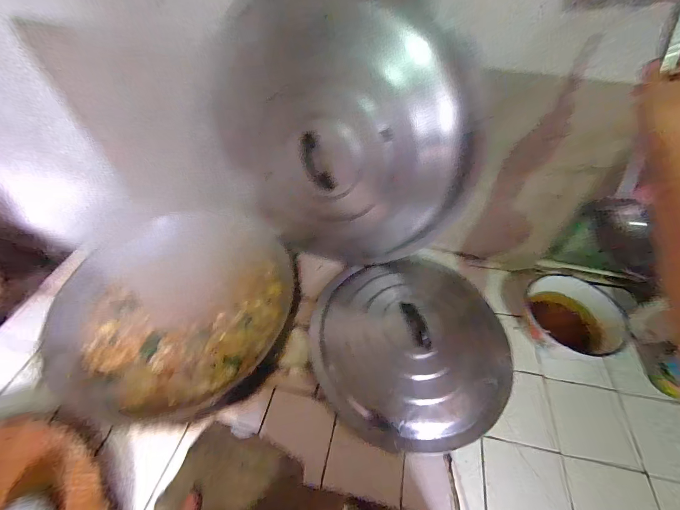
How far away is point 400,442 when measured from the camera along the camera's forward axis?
1.949ft

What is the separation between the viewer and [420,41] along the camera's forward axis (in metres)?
0.51

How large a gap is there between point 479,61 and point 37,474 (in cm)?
107.3

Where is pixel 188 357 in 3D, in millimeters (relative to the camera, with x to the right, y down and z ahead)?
(-377, 254, 727)

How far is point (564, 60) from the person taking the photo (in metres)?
0.52

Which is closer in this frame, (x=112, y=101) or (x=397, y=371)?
(x=397, y=371)

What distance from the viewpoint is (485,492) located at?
0.55 m

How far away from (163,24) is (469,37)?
0.62 m

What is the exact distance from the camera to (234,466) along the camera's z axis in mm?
364

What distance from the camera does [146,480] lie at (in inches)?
22.17

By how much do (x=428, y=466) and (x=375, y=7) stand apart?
84.5 centimetres

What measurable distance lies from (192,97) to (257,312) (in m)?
0.56

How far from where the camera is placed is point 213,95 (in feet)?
2.22

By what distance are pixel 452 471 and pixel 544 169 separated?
0.66 metres

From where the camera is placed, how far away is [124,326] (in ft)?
2.64

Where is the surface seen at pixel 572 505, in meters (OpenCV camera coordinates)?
(0.425, 0.457, 0.534)

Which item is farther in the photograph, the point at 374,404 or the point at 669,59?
the point at 374,404

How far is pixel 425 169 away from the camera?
612mm

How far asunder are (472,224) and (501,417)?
0.47 meters

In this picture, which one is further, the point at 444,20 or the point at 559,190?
the point at 559,190

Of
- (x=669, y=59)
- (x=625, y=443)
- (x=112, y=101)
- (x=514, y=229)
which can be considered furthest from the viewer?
(x=112, y=101)

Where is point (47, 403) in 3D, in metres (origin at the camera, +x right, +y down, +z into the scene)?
(-0.618, 0.314, 0.618)

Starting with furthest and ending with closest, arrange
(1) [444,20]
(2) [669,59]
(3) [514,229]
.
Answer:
(3) [514,229] > (1) [444,20] > (2) [669,59]
